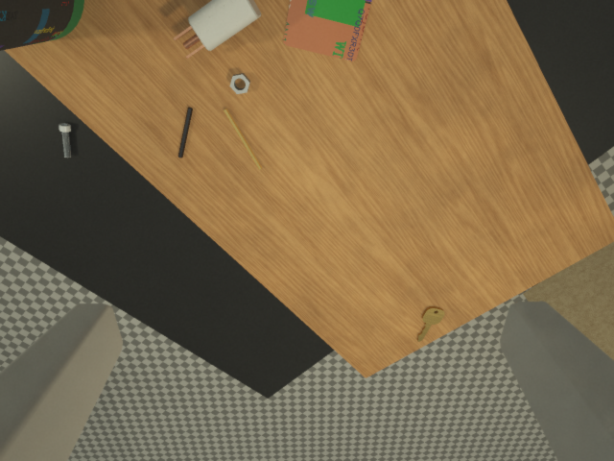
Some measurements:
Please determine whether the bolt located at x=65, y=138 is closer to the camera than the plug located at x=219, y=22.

No.

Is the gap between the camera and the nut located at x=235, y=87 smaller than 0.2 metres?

No.

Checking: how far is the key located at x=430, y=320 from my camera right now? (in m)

0.42 metres.

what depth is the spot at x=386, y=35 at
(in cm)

29 centimetres.

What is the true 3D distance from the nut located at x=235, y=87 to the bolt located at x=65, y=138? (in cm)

14 centimetres.

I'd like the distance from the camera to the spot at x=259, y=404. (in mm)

1829 millimetres.

